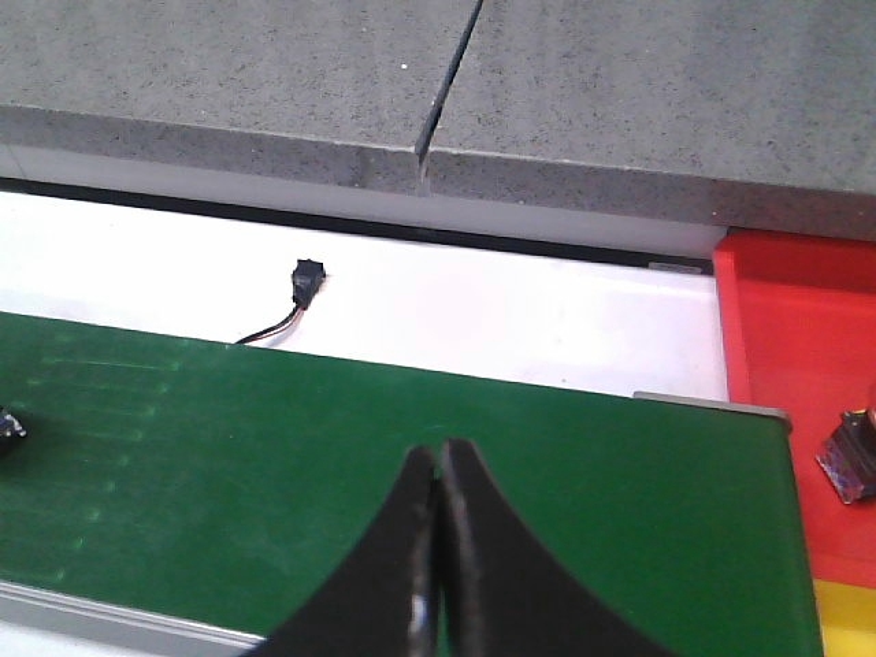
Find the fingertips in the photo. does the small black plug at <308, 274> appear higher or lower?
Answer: Higher.
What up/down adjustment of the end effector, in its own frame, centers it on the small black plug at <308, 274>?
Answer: Down 3.2 inches.
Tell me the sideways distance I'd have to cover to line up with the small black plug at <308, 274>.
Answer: Left 3.9 inches.
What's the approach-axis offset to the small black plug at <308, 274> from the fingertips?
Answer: 15.2 inches.
